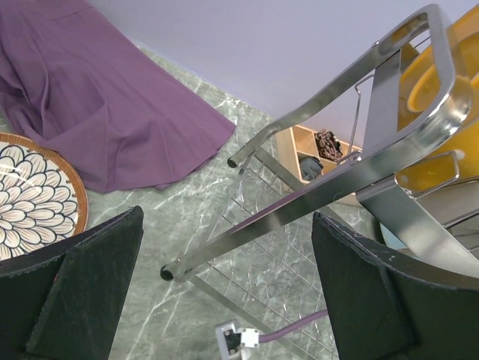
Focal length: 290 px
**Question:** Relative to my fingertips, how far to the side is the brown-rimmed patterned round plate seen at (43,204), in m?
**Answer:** 0.258 meters to the left

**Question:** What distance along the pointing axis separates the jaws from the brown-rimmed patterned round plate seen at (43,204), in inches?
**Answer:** 5.5 inches

